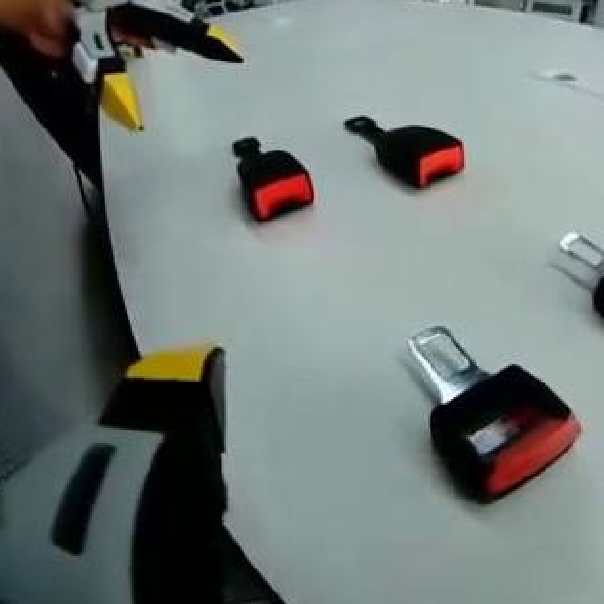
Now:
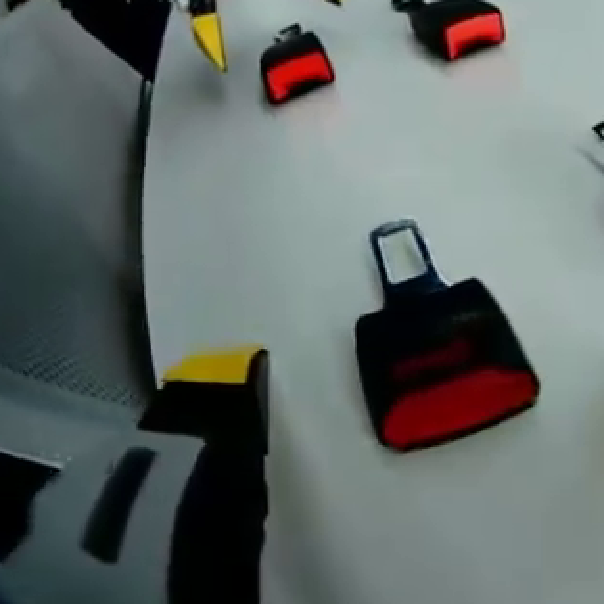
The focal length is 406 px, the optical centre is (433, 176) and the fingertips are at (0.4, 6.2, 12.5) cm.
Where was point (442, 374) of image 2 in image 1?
[511, 435]
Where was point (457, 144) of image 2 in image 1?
[447, 262]
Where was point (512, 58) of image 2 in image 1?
[471, 183]
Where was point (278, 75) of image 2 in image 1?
[264, 195]
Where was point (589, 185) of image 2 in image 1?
[560, 286]
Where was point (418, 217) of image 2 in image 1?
[446, 323]
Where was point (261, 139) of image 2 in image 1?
[257, 256]
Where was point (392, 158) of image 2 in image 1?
[394, 276]
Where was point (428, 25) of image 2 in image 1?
[393, 153]
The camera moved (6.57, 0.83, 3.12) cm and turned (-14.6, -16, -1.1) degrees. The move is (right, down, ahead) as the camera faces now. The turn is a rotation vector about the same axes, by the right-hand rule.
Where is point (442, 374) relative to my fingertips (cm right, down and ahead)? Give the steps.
Same point in image 1: (511, 435)
Lens distortion: too large to triangulate
Depth by eye ~ 10.3 cm
Right of the camera ~ 0.3 cm
Down from the camera ~ 5.5 cm
From the fingertips = (right, down, depth) - fingertips = (0.3, 5.5, 10.3) - (0.4, 6.2, 12.5) = (-0.1, -0.7, -2.2) cm
If I closed now, would that point be between the fingertips? yes
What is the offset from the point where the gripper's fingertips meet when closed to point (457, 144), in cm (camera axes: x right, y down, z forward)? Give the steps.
Same point in image 1: (447, 262)
Lens distortion: small
Corrected for the turn = (447, 262) rotated by (14.6, 16, 1.1) degrees = (563, 160)
Parallax in x = 563 - 457 = 106 px
Pixels from centre = 563 - 433 = 130 px
Depth = (focal length * move right - pixels from centre * move ahead) / parallax = (406 * 6.57 - 130 * 3.12) / 106 = (2667.42 - 405.6) / 106 = 2261.82 / 106 = 21.3 cm
Right of the camera = (x - centre x) * depth / focal length = (457 - 433) * 21.3 / 406 = 1.3 cm
Down from the camera = (y - centre y) * depth / focal length = (144 - 176) * 21.3 / 406 = -1.7 cm
From the fingertips = (right, down, depth) - fingertips = (1.3, -1.7, 21.3) - (0.4, 6.2, 12.5) = (0.9, -7.9, 8.8) cm
If I closed now, would that point be between the fingertips? no
